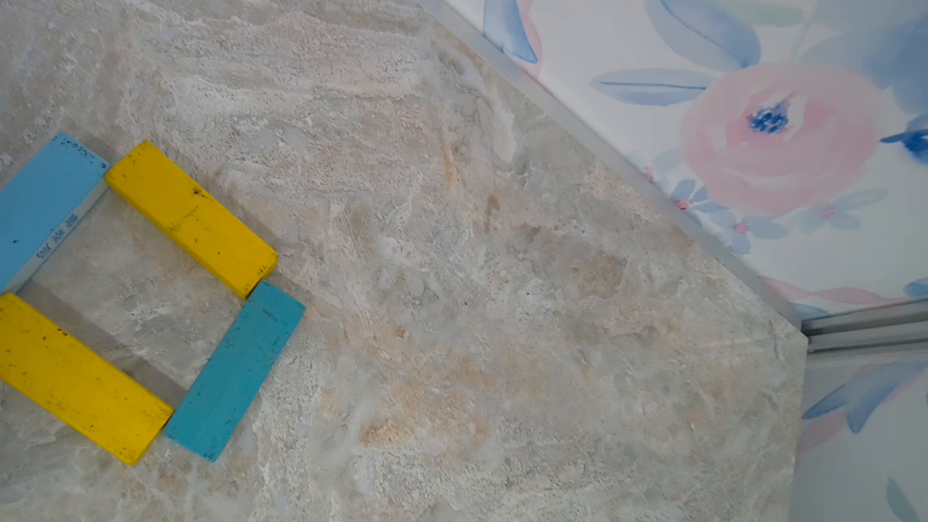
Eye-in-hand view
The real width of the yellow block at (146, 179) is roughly 0.030 meters.
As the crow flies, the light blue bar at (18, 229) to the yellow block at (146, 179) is 0.061 meters.
